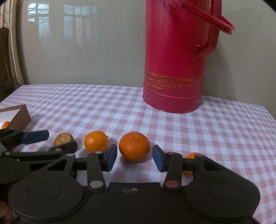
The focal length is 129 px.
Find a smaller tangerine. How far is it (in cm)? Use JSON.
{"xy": [95, 141], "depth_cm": 16.9}
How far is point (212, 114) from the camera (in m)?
0.264
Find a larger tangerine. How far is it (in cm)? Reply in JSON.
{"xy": [134, 146], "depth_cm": 15.3}
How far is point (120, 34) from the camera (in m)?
0.334
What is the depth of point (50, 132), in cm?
21.5
